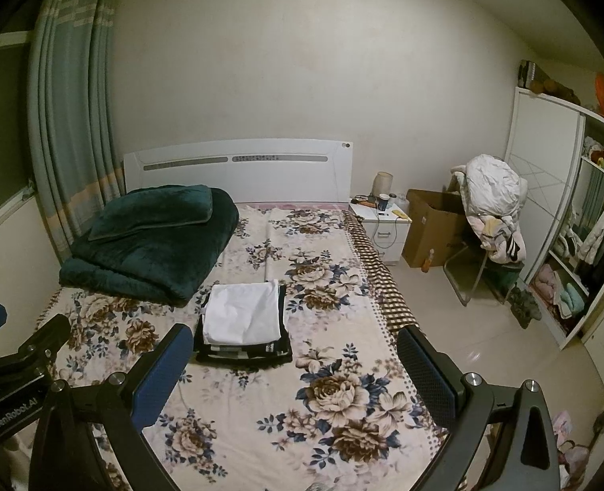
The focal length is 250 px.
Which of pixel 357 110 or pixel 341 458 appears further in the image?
pixel 357 110

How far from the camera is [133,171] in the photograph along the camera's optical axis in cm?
153.9

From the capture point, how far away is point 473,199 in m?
1.386

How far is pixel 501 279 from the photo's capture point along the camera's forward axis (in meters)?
1.691

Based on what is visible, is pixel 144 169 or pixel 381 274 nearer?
pixel 381 274

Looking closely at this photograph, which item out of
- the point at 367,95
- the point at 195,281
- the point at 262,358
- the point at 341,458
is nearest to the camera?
the point at 341,458

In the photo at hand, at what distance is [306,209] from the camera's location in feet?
5.466

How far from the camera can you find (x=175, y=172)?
159.4cm

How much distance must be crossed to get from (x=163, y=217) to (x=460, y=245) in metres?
2.205

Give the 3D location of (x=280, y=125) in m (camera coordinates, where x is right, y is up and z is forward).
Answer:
(-0.144, 0.851, 1.581)

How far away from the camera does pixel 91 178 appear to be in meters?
1.191

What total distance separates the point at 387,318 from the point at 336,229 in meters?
0.696

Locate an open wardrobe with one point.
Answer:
(575,232)

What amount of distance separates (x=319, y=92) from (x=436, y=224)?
131.0 centimetres

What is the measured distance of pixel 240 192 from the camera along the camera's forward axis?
5.699 feet

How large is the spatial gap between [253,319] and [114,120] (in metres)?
1.906

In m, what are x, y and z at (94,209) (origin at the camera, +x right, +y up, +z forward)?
(-1.486, 0.274, 1.276)

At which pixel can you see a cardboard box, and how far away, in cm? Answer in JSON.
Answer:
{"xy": [432, 232], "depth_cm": 174.4}

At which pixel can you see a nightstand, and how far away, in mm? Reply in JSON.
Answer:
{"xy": [382, 228], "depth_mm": 1700}

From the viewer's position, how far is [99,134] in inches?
45.66
